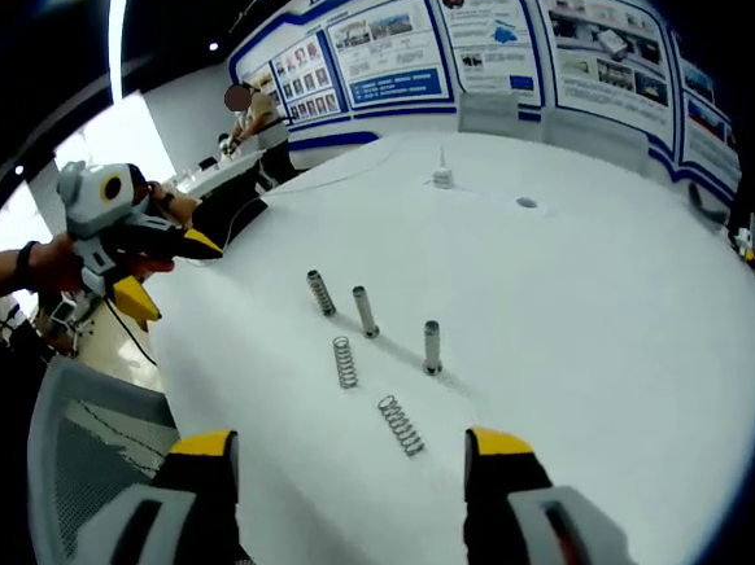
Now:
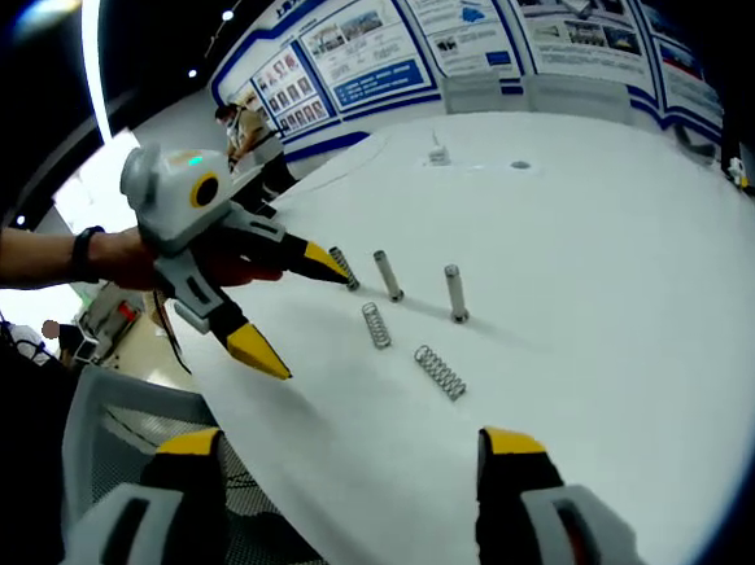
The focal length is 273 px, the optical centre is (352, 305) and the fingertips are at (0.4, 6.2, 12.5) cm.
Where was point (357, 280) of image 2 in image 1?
[334, 305]
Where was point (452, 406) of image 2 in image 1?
[408, 461]
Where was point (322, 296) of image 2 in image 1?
[296, 316]
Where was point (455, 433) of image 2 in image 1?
[409, 487]
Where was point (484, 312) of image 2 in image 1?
[457, 366]
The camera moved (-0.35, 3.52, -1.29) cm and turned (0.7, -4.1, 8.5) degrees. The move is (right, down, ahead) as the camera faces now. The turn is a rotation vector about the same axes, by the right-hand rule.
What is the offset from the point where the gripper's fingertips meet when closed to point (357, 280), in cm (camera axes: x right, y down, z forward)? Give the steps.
Same point in image 1: (334, 305)
Lens distortion: small
With the camera's turn undone = (334, 305) rotated by (-0.7, 4.1, -8.5) degrees = (354, 310)
Parallax in y = 310 - 280 = 30 px
Pixels from centre = 310 - 305 = 5 px
Depth = (focal length * move down - pixels from centre * move ahead) / parallax = (273 * 3.52 - 5 * (-1.29)) / 30 = (960.96 - (-6.45)) / 30 = 967.41 / 30 = 32.2 cm
Right of the camera = (x - centre x) * depth / focal length = (357 - 352) * 32.2 / 273 = 0.6 cm
Down from the camera = (y - centre y) * depth / focal length = (280 - 305) * 32.2 / 273 = -2.9 cm
Offset = (right, down, depth) - fingertips = (0.6, -2.9, 32.2) - (0.4, 6.2, 12.5) = (0.2, -9.1, 19.7) cm
Is that point where the fingertips would close? no
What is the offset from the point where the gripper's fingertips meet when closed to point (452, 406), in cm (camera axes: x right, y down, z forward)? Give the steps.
Same point in image 1: (408, 461)
Lens distortion: too large to triangulate
Depth ≈ 18.3 cm
Right of the camera ≈ 7.3 cm
Down from the camera ≈ 7.5 cm
Offset = (right, down, depth) - fingertips = (7.3, 7.5, 18.3) - (0.4, 6.2, 12.5) = (6.9, 1.3, 5.8) cm
Is that point where the fingertips would close? no
